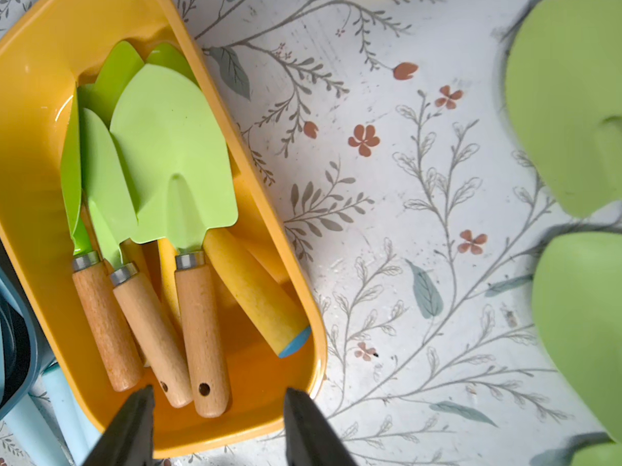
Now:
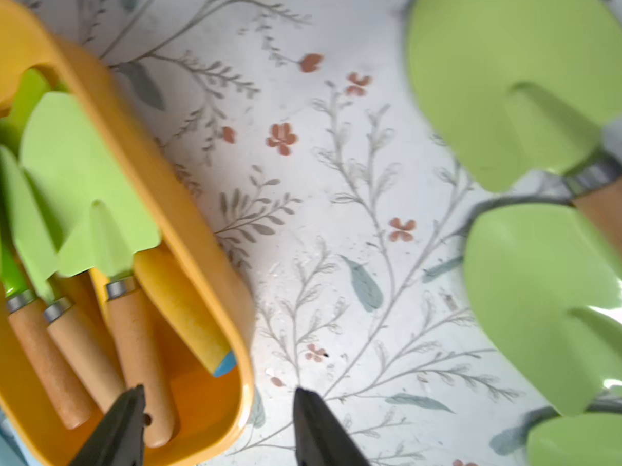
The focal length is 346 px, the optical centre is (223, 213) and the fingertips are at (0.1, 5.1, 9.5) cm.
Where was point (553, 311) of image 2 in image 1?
[615, 339]
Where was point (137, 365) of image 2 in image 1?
[200, 336]
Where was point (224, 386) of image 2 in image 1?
[284, 367]
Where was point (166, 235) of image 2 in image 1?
[242, 216]
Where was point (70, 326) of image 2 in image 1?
[135, 291]
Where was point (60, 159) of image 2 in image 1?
[150, 129]
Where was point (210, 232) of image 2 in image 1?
[277, 220]
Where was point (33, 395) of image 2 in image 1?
[87, 353]
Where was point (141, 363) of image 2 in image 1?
[204, 335]
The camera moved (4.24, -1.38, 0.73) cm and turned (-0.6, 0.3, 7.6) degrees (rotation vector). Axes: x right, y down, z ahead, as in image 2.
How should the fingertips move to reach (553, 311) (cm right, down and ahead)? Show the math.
In image 1: (615, 339)
Lens distortion: small
Corrected for the turn = (615, 339) rotated by (0.6, -0.3, -7.6) degrees = (623, 282)
Parallax in x = 623 - 553 = 70 px
Pixels from centre = 623 - 223 = 400 px
Depth = (focal length * move right - pixels from centre * move ahead) / parallax = (346 * 4.24 - 400 * 0.73) / 70 = (1467.04 - 292) / 70 = 1175.04 / 70 = 16.8 cm
Right of the camera: about 16.1 cm
Down from the camera: about 4.5 cm
From the fingertips = (right, down, depth) - fingertips = (16.1, 4.5, 16.8) - (0.1, 5.1, 9.5) = (16.0, -0.6, 7.3) cm
Would closing now pinch that exact spot? no
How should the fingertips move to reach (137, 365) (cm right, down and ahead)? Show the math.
In image 1: (200, 336)
Lens distortion: small
Corrected for the turn = (200, 336) rotated by (0.6, -0.3, -7.6) degrees = (214, 334)
Parallax in x = 214 - 137 = 77 px
Pixels from centre = 214 - 223 = -9 px
Depth = (focal length * move right - pixels from centre * move ahead) / parallax = (346 * 4.24 - (-9) * 0.73) / 77 = (1467.04 - (-6.57)) / 77 = 1473.61 / 77 = 19.1 cm
Right of the camera: about -4.7 cm
Down from the camera: about 7.9 cm
From the fingertips = (right, down, depth) - fingertips = (-4.7, 7.9, 19.1) - (0.1, 5.1, 9.5) = (-4.8, 2.8, 9.6) cm
Would closing now pinch that exact spot? no
